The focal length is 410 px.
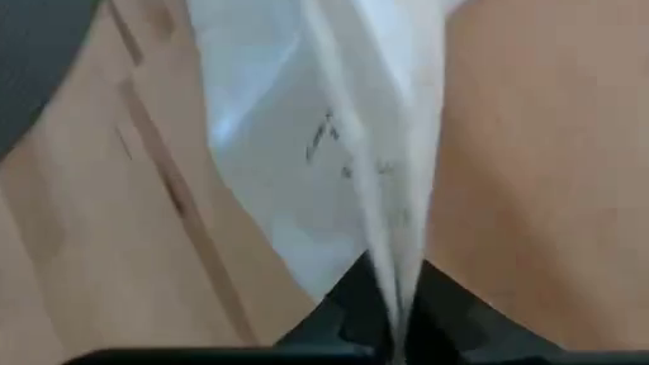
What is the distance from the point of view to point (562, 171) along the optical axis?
0.13 metres

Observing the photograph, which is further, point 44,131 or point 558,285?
point 44,131

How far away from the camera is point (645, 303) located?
0.12 metres

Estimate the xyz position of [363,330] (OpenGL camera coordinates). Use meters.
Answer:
(0.006, -0.022, -0.061)

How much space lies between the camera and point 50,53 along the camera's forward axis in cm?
23.4

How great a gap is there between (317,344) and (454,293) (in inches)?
1.18

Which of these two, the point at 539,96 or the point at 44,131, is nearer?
the point at 539,96

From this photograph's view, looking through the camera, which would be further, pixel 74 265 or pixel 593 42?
pixel 74 265

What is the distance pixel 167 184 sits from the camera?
195 millimetres

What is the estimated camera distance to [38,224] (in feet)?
0.74

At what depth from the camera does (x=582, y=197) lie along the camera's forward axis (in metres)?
0.13

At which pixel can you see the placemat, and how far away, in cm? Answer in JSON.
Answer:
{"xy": [10, 66], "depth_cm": 24.5}

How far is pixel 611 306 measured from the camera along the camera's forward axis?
0.403ft

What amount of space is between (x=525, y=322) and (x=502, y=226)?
3.3 cm

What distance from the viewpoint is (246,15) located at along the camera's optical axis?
0.17 metres

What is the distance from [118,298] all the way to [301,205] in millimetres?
107

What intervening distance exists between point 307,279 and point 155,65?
0.13m

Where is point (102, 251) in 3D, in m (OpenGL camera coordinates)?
(-0.107, -0.034, -0.206)
